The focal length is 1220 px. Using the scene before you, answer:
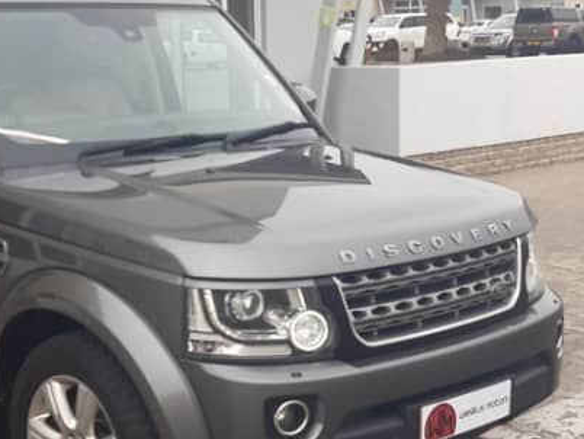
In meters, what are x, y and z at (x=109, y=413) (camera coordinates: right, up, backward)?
(-0.54, -0.58, -3.62)

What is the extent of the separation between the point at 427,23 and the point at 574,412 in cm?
3014

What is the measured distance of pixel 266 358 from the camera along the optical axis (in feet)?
11.5

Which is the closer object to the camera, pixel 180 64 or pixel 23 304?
pixel 23 304

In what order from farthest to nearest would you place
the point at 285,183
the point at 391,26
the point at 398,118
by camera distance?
the point at 391,26 > the point at 398,118 > the point at 285,183

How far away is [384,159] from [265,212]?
1133mm

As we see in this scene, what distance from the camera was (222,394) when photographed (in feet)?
11.3

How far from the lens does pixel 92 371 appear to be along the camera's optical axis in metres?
3.66

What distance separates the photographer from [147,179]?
4105 millimetres

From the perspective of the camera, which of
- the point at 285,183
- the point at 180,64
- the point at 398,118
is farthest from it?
the point at 398,118

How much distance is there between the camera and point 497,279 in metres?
4.08

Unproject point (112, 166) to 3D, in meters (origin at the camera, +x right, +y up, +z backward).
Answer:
(-0.63, 0.18, -4.27)

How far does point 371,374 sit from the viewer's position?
3.57 metres

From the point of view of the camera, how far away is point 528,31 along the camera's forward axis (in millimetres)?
38939

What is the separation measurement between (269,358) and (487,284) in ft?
2.95

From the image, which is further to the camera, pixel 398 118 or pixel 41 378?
pixel 398 118

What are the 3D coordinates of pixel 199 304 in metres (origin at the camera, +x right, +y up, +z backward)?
(-0.26, -0.24, -3.49)

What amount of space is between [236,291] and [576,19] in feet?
123

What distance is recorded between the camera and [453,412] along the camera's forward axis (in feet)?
12.5

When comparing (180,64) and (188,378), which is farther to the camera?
(180,64)

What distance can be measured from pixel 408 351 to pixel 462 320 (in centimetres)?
27

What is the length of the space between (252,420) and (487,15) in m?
66.8

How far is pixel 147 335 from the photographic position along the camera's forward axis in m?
3.55
